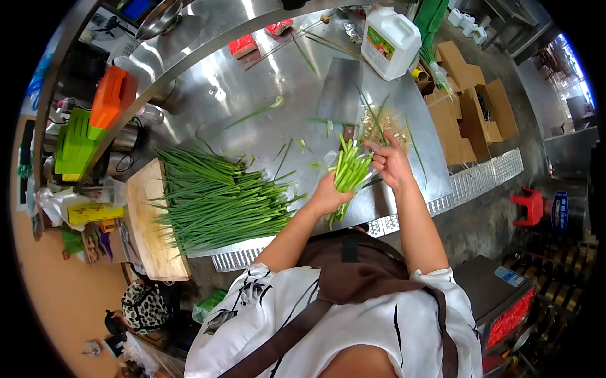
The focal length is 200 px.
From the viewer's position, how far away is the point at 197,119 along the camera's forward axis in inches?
22.87

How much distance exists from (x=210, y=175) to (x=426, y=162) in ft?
2.12

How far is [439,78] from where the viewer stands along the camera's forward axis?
3.042 ft

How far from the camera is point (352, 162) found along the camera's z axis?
1.305ft

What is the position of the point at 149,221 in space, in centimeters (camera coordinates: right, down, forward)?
(-64.6, 12.9, 59.8)

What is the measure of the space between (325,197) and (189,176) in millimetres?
474

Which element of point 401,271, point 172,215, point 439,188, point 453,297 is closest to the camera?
point 453,297

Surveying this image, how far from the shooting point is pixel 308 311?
190 mm

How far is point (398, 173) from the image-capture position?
35.5cm

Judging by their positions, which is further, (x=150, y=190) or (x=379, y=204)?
(x=150, y=190)

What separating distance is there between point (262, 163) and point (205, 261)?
1.41 meters

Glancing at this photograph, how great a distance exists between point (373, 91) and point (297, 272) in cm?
51.0

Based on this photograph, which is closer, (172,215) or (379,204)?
(379,204)

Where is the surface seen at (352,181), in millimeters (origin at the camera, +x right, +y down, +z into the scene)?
(97, -19, 407)

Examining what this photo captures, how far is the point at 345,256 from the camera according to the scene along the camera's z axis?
37.9cm

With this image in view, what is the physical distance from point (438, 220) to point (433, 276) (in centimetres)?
120.2

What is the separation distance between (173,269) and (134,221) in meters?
0.31

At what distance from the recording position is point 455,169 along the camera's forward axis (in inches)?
46.16

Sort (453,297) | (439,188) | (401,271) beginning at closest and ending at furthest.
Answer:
1. (453,297)
2. (401,271)
3. (439,188)

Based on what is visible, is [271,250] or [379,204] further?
[379,204]

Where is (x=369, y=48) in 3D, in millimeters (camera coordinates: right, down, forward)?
(174, -396, 419)

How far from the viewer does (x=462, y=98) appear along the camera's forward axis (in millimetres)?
902

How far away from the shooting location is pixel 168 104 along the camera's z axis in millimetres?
645
